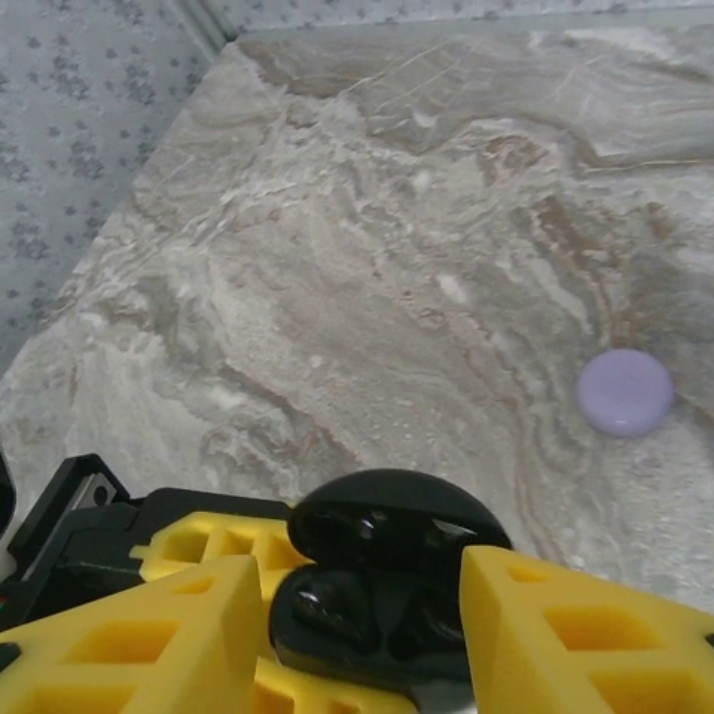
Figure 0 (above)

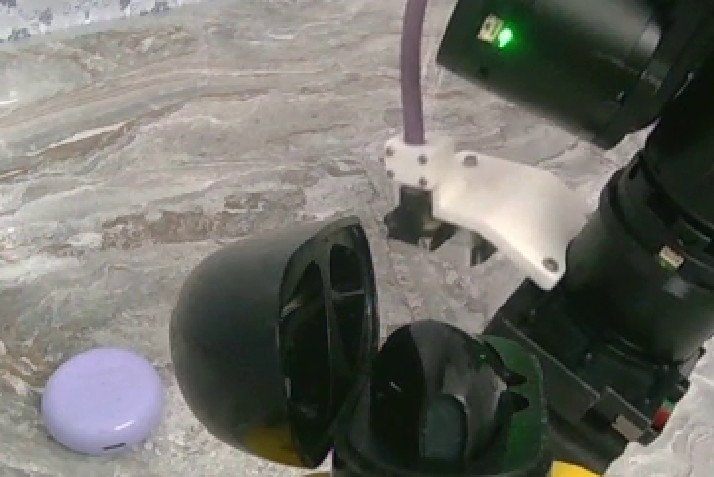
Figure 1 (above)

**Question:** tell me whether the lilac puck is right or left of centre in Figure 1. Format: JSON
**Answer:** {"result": "left"}

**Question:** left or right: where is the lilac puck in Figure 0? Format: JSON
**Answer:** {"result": "right"}

